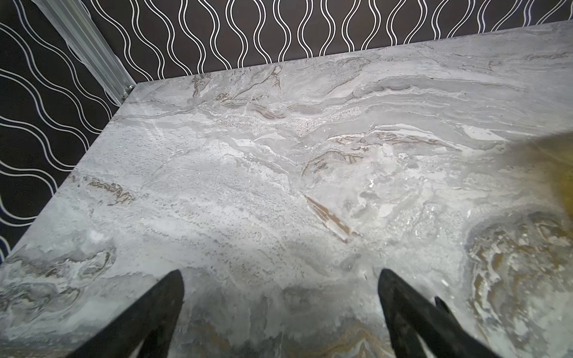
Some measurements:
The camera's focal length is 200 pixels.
true distance point (331, 173) to point (366, 339) (metres): 0.12
point (419, 319) depth from viewpoint (metres): 0.06
point (232, 112) depth beyond point (331, 173) (metres): 0.08
